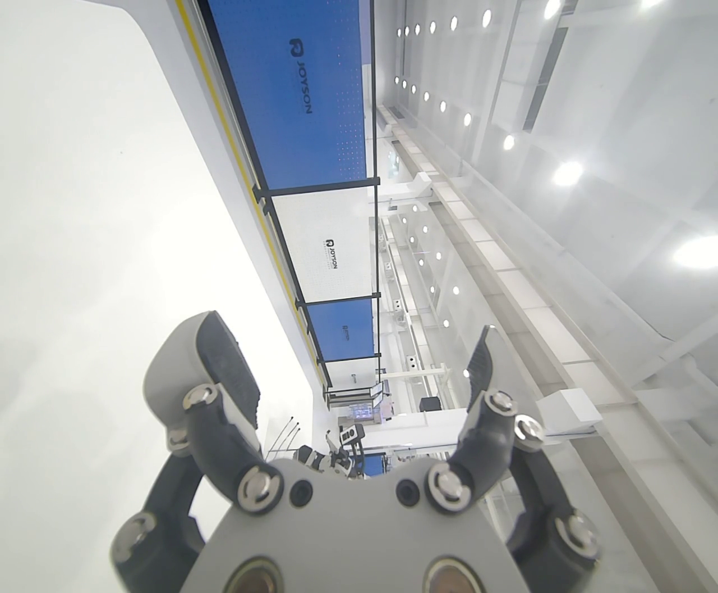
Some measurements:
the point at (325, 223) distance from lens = 1.5 metres
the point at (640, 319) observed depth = 2.3 metres
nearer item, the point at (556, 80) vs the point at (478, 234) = The point at (556, 80)
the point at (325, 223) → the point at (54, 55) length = 1.4 metres
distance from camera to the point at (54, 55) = 0.2 metres
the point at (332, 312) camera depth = 2.2 metres
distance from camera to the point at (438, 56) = 5.0 metres
